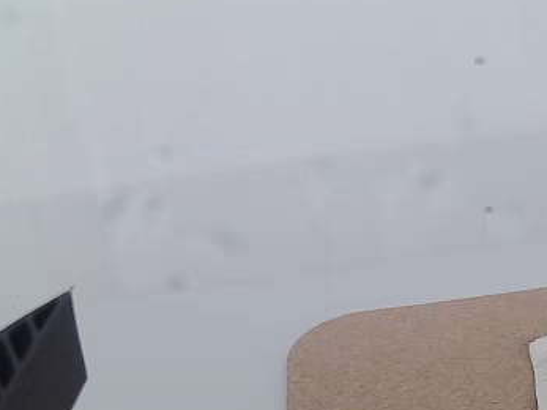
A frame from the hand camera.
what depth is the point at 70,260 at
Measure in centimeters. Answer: 85.5 centimetres
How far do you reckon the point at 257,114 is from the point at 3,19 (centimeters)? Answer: 25.2 centimetres
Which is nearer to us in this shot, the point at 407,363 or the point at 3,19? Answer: the point at 407,363
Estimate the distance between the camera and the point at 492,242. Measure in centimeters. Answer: 82.5 centimetres
